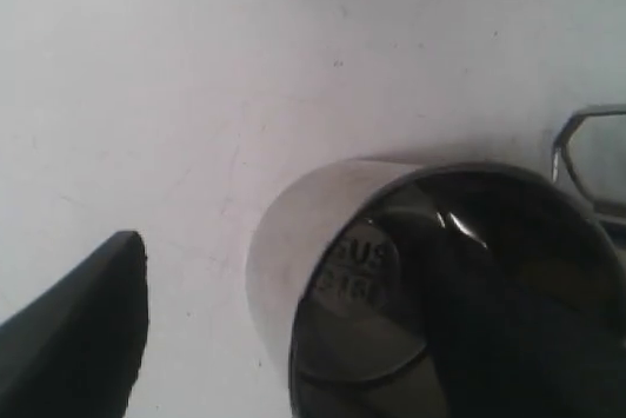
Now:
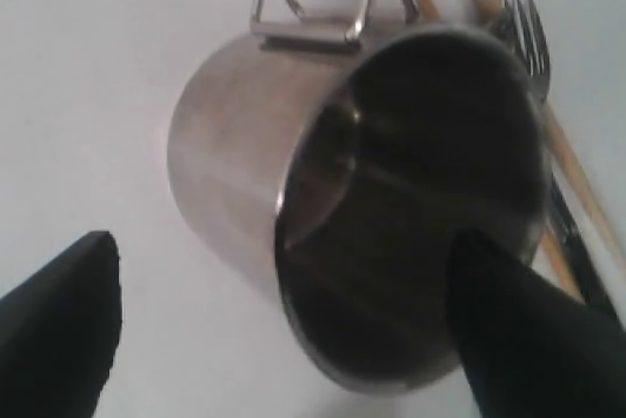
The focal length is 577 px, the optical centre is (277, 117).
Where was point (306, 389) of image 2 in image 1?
out of view
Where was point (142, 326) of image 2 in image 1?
out of view
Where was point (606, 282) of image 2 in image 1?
out of view
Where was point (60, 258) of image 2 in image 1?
on the gripper
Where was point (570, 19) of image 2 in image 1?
out of view
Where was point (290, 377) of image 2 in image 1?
out of view
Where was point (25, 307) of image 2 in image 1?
on the gripper
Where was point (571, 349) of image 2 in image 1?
on the gripper
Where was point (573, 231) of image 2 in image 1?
out of view
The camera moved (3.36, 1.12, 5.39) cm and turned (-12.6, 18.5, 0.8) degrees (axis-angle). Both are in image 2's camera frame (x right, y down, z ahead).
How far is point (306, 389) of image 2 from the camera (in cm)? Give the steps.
Match in image 1: out of view, so can't triangulate
Estimated depth: about 22.0 cm
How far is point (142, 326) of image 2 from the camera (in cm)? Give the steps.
Match in image 1: out of view, so can't triangulate
Estimated depth: about 18.5 cm
